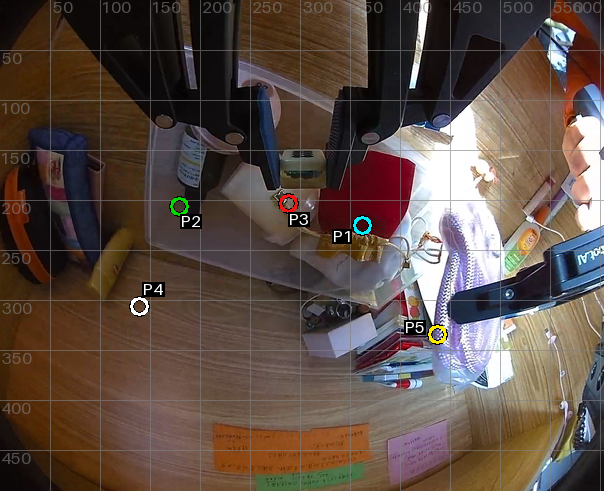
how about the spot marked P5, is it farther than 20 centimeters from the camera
Nope
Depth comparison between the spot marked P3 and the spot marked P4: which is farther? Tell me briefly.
The spot marked P4 is the more distant one.
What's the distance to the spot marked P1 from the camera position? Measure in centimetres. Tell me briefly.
17.1 centimeters.
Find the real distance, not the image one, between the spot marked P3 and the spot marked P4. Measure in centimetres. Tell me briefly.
My estimate is 24.7 centimeters.
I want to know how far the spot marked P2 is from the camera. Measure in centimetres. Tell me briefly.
I'd estimate 20.3 centimeters.
